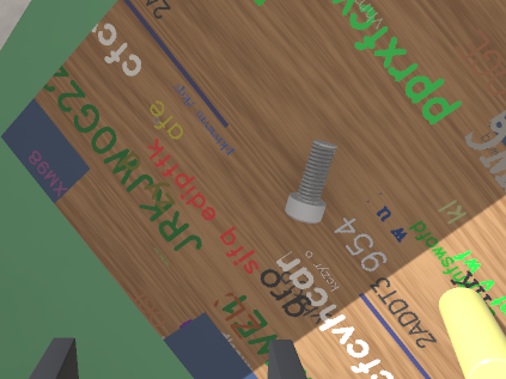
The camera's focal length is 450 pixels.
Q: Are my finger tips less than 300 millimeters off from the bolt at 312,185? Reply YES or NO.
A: YES
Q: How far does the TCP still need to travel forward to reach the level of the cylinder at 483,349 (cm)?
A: around 9.5 centimeters
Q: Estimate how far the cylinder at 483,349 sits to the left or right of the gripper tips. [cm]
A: right 15.1 centimeters
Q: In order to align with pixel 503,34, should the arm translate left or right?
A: right
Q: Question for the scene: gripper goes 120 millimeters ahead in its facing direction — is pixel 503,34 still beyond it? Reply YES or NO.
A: YES
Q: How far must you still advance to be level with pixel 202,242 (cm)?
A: around 21.9 centimeters
